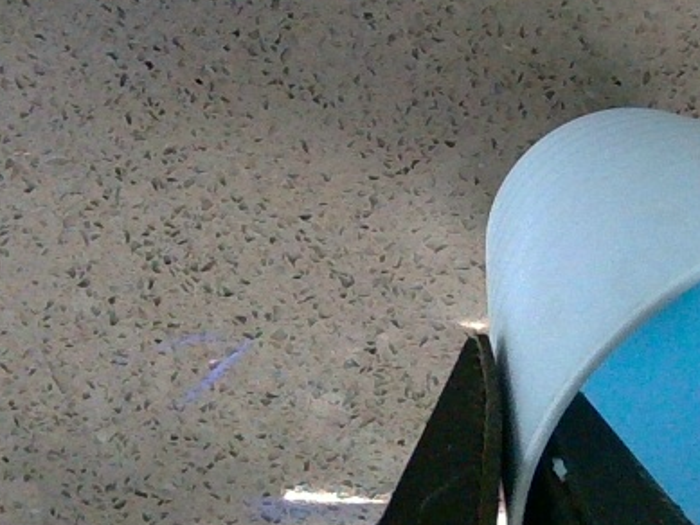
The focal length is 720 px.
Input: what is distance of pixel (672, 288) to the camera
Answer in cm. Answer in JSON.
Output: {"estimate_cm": 6.7}
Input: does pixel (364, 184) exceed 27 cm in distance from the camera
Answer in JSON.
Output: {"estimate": false}
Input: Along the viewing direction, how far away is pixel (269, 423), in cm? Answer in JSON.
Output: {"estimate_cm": 19.5}
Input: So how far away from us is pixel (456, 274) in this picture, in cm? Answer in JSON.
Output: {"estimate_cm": 18.9}
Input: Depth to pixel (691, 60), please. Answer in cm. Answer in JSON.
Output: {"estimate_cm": 18.0}
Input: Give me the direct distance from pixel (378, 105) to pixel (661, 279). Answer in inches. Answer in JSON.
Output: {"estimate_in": 4.8}
